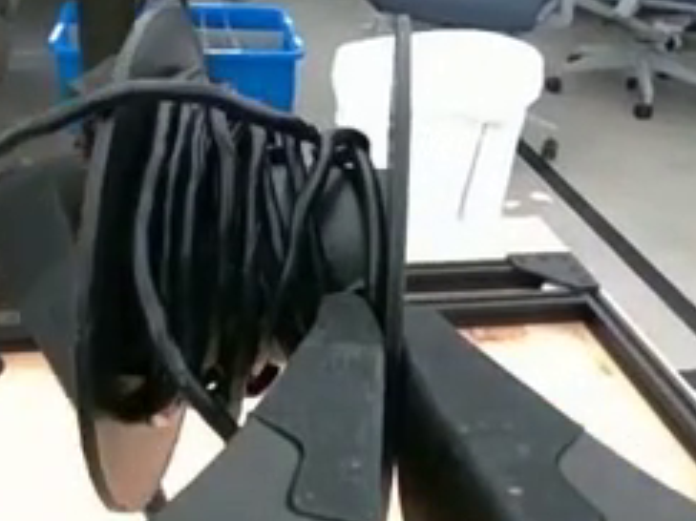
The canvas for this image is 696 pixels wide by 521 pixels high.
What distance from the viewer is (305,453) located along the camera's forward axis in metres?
0.070

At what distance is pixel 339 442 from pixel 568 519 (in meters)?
0.018

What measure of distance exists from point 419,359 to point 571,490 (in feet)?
0.086

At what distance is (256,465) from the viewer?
0.068m

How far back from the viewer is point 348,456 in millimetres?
70

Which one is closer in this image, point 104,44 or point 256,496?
point 256,496

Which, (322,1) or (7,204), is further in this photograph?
(322,1)

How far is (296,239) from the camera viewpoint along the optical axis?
129 millimetres

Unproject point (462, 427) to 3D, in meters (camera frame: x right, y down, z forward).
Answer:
(0.009, 0.013, 0.076)

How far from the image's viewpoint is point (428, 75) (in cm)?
180.8

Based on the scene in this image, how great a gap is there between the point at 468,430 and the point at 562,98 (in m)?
3.622

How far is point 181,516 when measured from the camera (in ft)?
0.198

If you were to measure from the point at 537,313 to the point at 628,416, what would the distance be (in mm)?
121

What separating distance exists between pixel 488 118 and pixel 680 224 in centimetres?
109.2

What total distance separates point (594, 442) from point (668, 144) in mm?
3345

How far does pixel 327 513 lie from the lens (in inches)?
2.43

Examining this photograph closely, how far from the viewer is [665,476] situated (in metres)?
0.620

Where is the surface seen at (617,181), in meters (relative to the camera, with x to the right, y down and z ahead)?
(0.832, -0.248, 2.909)

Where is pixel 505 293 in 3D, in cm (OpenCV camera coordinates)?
(12.8, 2.6, 77.3)

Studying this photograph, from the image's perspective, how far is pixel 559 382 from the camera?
0.697m

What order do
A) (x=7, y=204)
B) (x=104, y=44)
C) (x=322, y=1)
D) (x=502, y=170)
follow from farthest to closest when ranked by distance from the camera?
(x=322, y=1), (x=502, y=170), (x=104, y=44), (x=7, y=204)

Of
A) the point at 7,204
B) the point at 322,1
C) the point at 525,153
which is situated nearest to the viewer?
the point at 7,204

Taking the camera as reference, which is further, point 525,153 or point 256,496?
point 525,153
